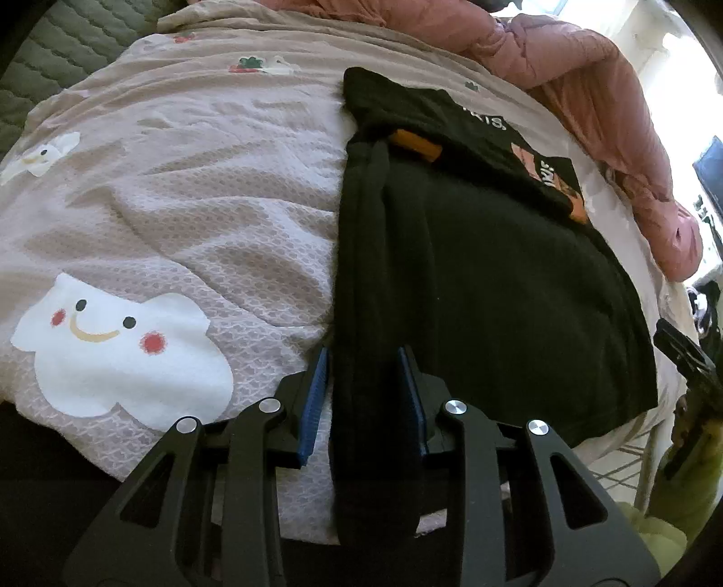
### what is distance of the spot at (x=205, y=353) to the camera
91mm

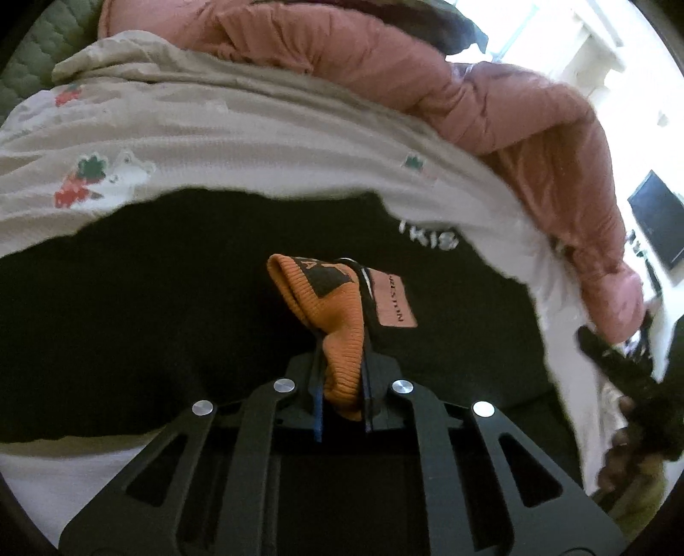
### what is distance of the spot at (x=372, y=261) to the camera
211mm

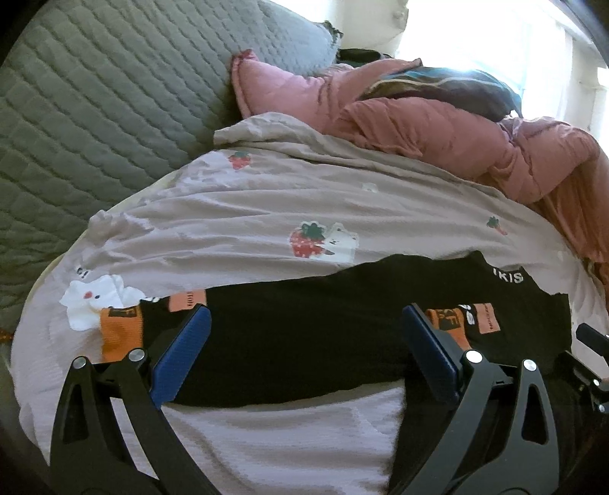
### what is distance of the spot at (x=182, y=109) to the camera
424mm

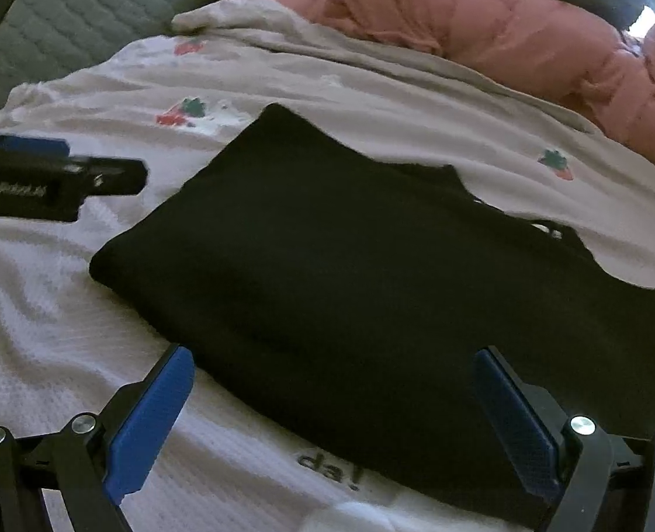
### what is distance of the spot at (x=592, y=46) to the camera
332mm

